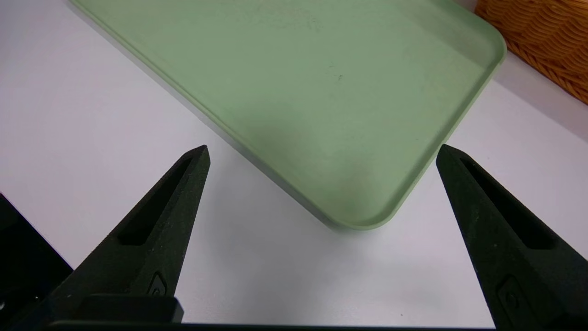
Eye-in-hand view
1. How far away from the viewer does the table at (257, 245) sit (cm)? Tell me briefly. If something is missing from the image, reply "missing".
The depth of the table at (257, 245) is 22.1 centimeters.
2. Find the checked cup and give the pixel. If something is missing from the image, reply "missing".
missing
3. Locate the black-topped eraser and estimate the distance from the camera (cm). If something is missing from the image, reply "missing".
missing
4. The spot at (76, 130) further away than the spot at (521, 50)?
No.
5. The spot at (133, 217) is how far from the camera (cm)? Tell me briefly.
From where the picture was taken, the spot at (133, 217) is about 8.0 centimeters away.
